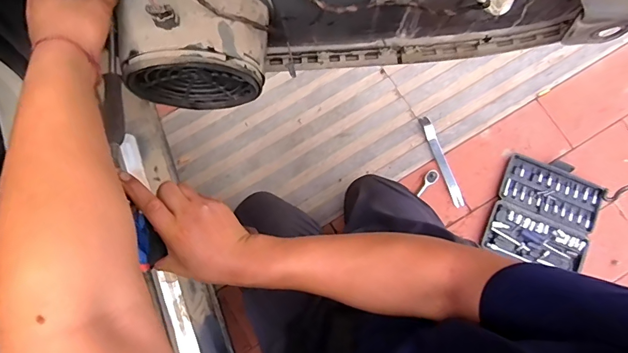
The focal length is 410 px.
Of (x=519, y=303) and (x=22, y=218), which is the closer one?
(x=22, y=218)

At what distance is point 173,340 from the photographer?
2.009ft

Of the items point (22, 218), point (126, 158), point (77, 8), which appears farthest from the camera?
point (126, 158)

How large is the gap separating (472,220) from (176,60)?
0.800 metres

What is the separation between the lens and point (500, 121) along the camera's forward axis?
3.423 feet

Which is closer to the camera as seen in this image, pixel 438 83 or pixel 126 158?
pixel 126 158

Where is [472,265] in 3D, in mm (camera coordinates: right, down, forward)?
(154, 86, 395)

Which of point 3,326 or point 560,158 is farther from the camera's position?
point 560,158

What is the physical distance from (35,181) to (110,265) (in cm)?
7.3

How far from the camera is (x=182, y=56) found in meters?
0.421

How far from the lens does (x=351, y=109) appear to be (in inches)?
40.77

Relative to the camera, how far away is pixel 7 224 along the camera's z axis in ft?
0.802

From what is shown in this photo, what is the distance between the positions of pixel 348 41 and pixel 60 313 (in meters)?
0.509

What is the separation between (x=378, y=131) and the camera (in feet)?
3.378

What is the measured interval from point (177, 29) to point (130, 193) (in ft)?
0.579

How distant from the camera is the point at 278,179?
978 mm

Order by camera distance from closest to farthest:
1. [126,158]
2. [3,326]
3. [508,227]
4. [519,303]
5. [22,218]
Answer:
[3,326], [22,218], [519,303], [126,158], [508,227]

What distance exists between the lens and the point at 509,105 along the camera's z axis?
1052 mm

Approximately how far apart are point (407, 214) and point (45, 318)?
23.44 inches

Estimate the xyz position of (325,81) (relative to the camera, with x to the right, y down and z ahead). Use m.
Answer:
(0.029, -0.248, 1.058)

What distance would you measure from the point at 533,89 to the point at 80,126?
1073 millimetres

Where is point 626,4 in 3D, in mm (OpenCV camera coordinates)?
(350, -192, 454)

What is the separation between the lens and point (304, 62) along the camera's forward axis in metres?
0.636
